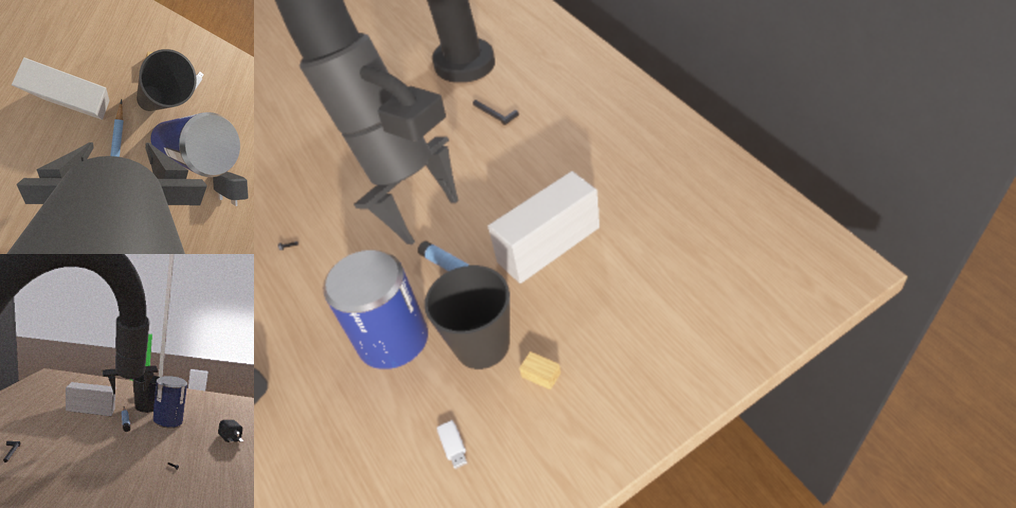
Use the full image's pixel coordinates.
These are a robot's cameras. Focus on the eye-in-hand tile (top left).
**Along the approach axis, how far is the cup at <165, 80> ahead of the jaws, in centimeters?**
9.5

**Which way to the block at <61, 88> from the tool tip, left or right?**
left

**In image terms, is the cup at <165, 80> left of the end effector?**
no

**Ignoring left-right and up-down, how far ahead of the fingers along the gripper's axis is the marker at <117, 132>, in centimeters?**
6.6

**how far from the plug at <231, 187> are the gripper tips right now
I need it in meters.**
0.227

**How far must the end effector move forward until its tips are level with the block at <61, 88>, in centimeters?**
3.8

